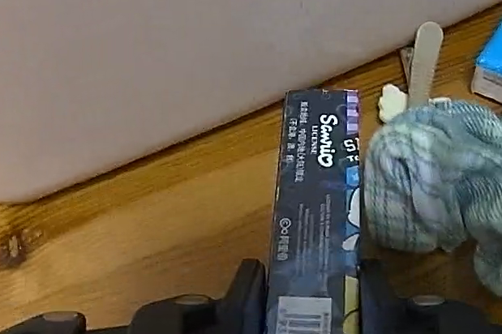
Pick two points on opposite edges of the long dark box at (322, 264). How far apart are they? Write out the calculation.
Actual size ≈ 1.9 cm
Opposite edges: (269, 260), (359, 267)
Size in pixels = sqrt((359 - 269)^2 + (267 - 260)^2) = 90 px
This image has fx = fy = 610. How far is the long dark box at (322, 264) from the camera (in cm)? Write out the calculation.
Depth = focal length * actual size / size in pixels = 610 * 1.9 / 90 = 12.9 cm
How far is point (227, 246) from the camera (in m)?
0.181
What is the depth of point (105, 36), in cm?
14.9
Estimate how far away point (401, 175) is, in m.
0.143
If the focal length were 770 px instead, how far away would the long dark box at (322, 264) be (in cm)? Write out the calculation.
Depth = focal length * actual size / size in pixels = 770 * 1.9 / 90 = 16.3 cm
